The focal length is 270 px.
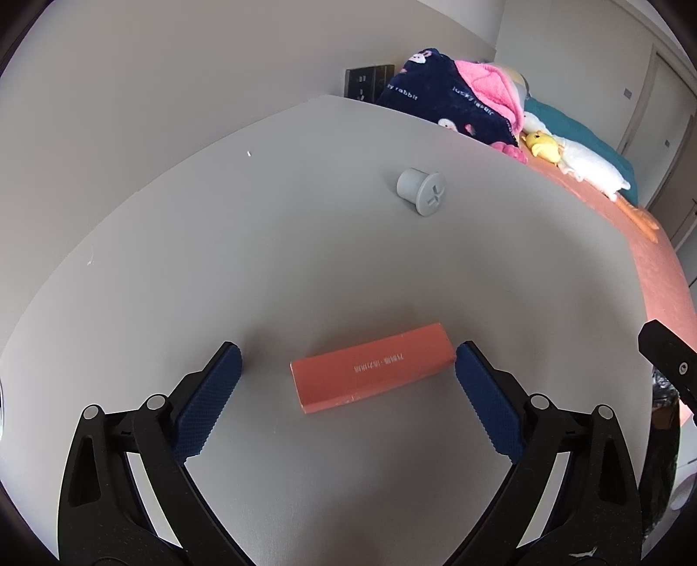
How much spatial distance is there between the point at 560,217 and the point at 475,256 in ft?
0.475

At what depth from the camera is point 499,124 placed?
35.9 cm

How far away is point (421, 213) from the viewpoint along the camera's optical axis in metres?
0.175

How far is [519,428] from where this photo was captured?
0.057 meters

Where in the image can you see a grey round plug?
(421, 191)

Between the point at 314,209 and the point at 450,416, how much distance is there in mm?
148

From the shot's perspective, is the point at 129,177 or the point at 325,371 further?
the point at 129,177

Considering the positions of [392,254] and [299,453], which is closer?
[299,453]

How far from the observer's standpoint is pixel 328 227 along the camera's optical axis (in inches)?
6.57

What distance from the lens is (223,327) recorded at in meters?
0.122

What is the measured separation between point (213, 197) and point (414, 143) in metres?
0.204

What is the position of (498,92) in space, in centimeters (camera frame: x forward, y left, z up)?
(34.5, -26.9, 33.4)

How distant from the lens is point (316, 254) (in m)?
0.154

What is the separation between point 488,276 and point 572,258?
108mm

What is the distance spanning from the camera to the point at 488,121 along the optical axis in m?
0.363

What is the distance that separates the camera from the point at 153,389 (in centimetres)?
9.8

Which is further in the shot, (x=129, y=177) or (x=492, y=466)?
(x=129, y=177)

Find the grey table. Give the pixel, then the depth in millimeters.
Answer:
(209, 270), 142 millimeters

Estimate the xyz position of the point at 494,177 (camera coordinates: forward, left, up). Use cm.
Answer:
(23.0, -14.6, 10.1)

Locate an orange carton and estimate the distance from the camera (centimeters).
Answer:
[373,368], 9.7 centimeters
